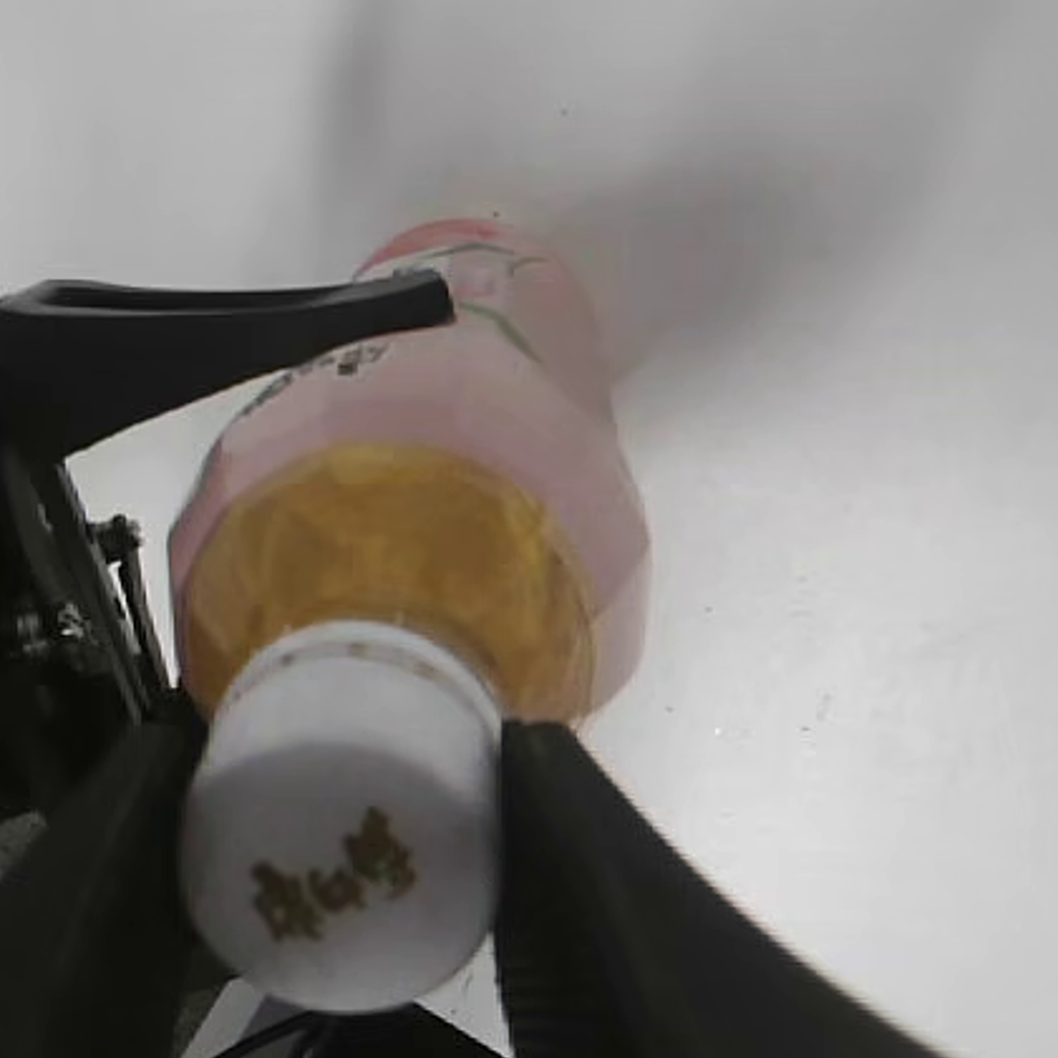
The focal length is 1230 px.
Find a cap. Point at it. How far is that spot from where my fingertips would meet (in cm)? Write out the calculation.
Where the fingertips would meet: pixel (347, 817), depth ~ 12.1 cm
Cap: pixel (343, 814), depth ~ 10.9 cm
Ahead = object depth - fingertip depth = 10.9 - 12.1 = -1.2 cm
Right of the fingertips ~ 0.0 cm
Down from the fingertips ~ -0.3 cm
Total distance = sqrt(ahead**2 + right**2 + down**2) = sqrt((-1.2)**2 + 0.0**2 + (-0.3)**2) = 1.2 cm
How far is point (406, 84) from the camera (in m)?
0.333
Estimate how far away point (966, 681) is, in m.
0.290
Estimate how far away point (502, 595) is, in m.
0.141
